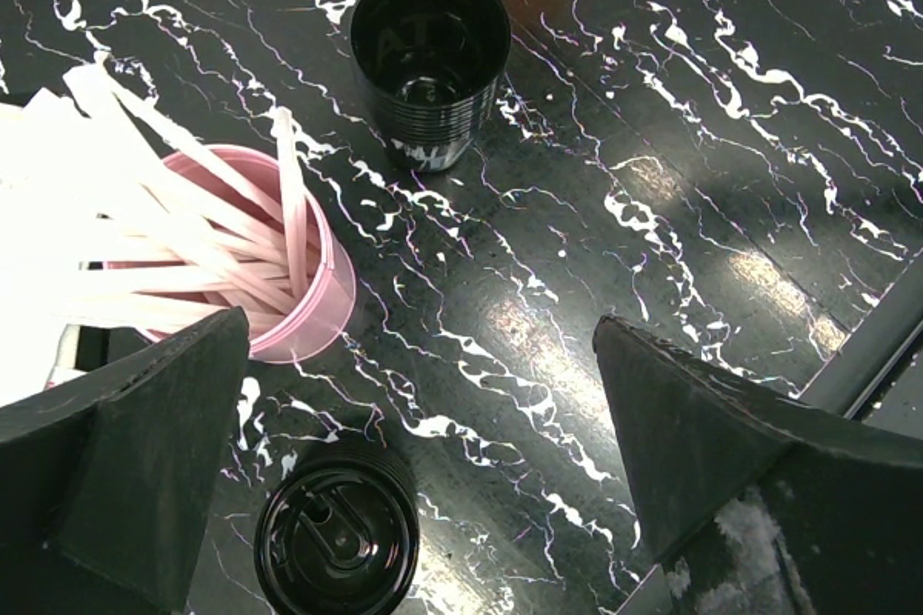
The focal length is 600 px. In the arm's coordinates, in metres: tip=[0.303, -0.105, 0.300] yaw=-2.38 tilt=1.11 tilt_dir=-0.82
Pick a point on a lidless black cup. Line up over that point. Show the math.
Lidless black cup: at (428, 34)
Spot straight below the gripper: (418, 374)
Error right in the picture ≈ 0.001 m
Error up in the picture ≈ 0.207 m
Picture right, in the arm's axes = (cos(yaw), sin(yaw)) = (cos(-2.38), sin(-2.38)) = (-0.724, -0.690)
Picture up, in the arm's axes = (-sin(yaw), cos(yaw)) = (0.690, -0.724)
Move = error right × picture right + error up × picture up = 0.001 × (-0.724, -0.690) + 0.207 × (0.690, -0.724) = (0.142, -0.151) m
Goal = tip + move = (0.303, -0.105) + (0.142, -0.151) = (0.445, -0.256) m
Distance to move = √(0.142² + (-0.151)²) = 0.207 m
Lined up to begin with (within 0.02 m)? 0.207 ≥ 0.02, so no
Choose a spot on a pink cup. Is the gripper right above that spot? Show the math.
Pink cup: at (299, 323)
Spot straight below the gripper: (418, 374)
Error right in the picture ≈ -0.060 m
Error up in the picture ≈ 0.018 m
Picture right, in the arm's axes = (cos(yaw), sin(yaw)) = (cos(-2.38), sin(-2.38)) = (-0.724, -0.690)
Picture up, in the arm's axes = (-sin(yaw), cos(yaw)) = (0.690, -0.724)
Move = error right × picture right + error up × picture up = -0.060 × (-0.724, -0.690) + 0.018 × (0.690, -0.724) = (0.056, 0.028) m
Goal = tip + move = (0.303, -0.105) + (0.056, 0.028) = (0.359, -0.077) m
Distance to move = √(0.056² + 0.028²) = 0.063 m
Lined up (within 0.02 m)? 0.063 ≥ 0.02, so no
